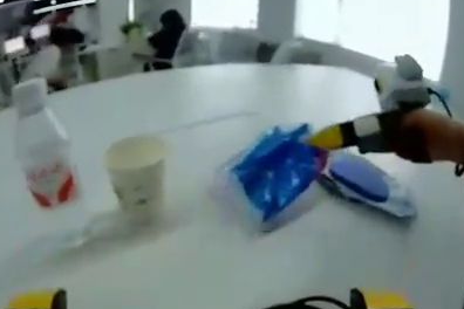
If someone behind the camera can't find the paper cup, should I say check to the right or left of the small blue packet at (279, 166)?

Left

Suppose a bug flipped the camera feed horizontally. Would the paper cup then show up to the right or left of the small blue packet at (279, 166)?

Right

